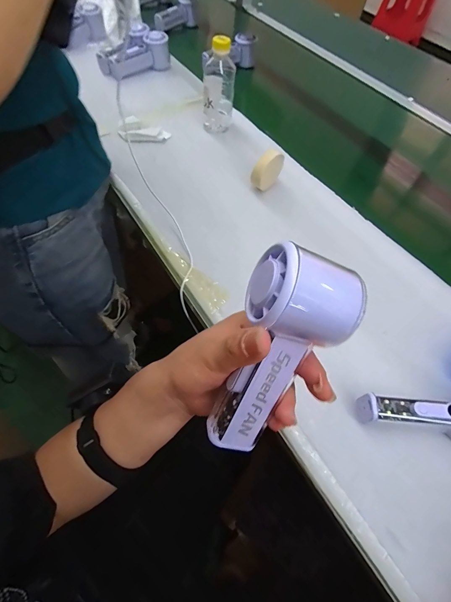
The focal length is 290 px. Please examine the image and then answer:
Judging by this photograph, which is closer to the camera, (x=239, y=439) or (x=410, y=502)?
(x=239, y=439)

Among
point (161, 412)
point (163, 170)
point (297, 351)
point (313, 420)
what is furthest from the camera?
point (163, 170)

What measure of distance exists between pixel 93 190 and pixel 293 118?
1.407 meters

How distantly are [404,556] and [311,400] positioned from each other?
0.504ft

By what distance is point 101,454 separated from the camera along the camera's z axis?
290mm

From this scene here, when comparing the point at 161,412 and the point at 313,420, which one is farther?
the point at 313,420

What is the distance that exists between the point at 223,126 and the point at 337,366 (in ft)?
1.695

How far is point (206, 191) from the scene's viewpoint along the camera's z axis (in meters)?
0.615

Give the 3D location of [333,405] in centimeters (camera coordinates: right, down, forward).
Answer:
(12.8, 12.3, 34.6)

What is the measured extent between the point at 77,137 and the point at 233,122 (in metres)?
0.359

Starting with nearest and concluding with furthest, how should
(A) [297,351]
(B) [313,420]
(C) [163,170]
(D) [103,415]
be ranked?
(A) [297,351], (D) [103,415], (B) [313,420], (C) [163,170]

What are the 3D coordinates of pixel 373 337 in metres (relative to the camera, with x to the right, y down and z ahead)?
(0.197, 0.049, 0.390)

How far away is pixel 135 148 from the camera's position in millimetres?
534

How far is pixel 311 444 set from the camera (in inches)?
12.39

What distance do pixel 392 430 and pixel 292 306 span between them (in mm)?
264

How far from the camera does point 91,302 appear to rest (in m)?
0.453

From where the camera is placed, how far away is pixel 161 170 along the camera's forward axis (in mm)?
569

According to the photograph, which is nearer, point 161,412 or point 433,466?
point 161,412

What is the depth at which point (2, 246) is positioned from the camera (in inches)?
12.84

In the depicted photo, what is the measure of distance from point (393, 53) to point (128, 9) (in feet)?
4.220

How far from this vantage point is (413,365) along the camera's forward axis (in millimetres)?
368

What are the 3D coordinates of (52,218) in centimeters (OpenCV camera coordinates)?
(-20.5, -9.7, 34.6)

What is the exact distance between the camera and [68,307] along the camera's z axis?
0.432 m
